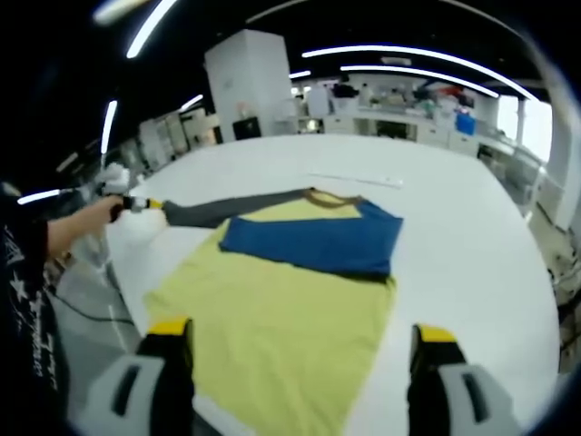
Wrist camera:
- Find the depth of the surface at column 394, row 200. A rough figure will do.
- 15 inches.
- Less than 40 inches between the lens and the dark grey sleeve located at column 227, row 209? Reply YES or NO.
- YES.
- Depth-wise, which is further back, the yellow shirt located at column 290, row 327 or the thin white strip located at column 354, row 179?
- The thin white strip.
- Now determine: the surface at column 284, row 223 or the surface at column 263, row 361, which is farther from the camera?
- The surface at column 284, row 223.
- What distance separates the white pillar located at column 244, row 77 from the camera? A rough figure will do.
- 81 inches.
